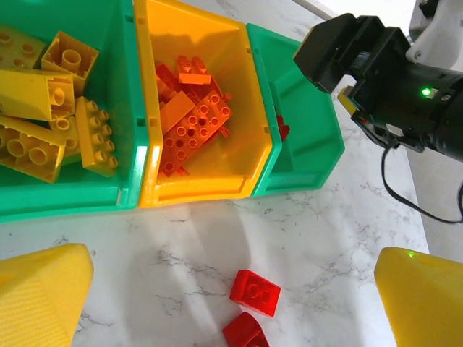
Along the camera's viewing axis, the yellow bin located at (174, 29) is 27.4 cm out.
The camera is separated from the lego located at (253, 292) by 28.9 cm.
The distance separating the green bin located at (301, 162) from the fingertips is 31.1 cm.
Relative to the jaws, the side-to-side position of the lego located at (253, 292) is 2.0 cm to the right.
The arm's lateral step to align the jaws with the yellow bin located at (174, 29) is 6.0 cm to the left.
